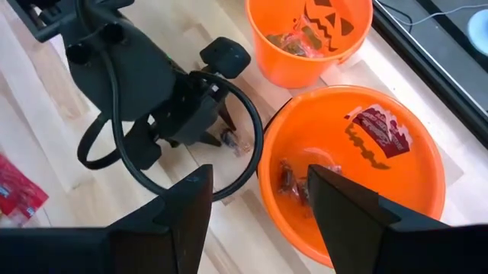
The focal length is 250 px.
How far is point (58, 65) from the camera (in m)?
0.394
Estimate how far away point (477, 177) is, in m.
0.353
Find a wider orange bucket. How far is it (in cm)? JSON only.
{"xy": [351, 167], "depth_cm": 33.3}
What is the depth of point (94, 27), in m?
0.166
